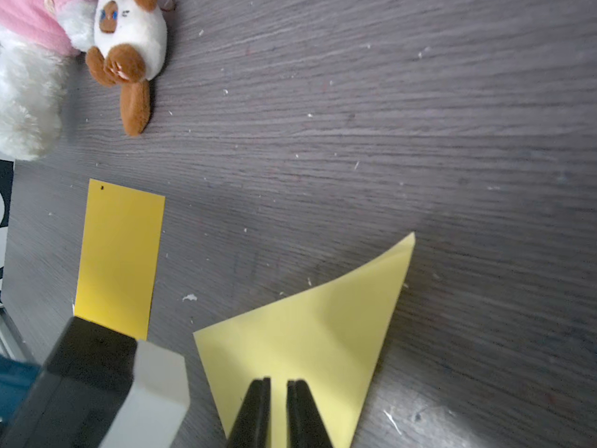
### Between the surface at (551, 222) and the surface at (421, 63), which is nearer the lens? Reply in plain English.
Going with the surface at (551, 222).

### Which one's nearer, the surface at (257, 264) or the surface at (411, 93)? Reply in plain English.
Looks like the surface at (411, 93).

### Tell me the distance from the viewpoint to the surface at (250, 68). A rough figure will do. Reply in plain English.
The depth is 18 centimeters.

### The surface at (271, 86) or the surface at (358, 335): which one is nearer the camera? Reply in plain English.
The surface at (358, 335) is nearer the lens.

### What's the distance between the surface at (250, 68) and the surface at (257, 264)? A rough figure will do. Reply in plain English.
I get 11 centimeters.

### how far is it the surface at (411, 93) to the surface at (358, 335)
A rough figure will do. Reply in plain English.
Roughly 10 centimeters in a straight line.

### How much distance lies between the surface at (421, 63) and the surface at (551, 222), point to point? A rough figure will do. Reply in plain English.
7 centimeters

